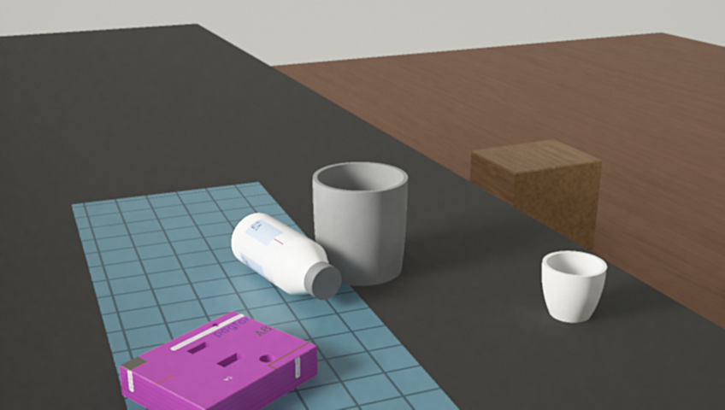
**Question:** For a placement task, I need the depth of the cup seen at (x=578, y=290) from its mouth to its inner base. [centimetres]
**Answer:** 3.7

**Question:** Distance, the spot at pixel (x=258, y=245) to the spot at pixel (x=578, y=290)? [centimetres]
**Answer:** 27.7

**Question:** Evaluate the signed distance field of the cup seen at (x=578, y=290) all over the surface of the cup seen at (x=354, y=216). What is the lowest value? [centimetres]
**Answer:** 13.1

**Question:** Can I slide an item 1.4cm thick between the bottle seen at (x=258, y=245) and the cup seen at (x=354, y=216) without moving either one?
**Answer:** nope

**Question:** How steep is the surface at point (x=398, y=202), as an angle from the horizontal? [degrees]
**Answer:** 89

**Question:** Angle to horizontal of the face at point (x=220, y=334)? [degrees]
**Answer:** 0

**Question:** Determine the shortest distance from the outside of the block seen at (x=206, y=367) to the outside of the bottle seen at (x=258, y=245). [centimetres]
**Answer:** 6.8

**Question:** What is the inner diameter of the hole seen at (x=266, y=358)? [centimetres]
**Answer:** 1.1

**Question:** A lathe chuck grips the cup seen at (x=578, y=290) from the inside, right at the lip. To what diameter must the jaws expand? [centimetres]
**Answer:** 4.6

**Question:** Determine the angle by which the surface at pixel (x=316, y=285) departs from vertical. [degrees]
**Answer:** 1

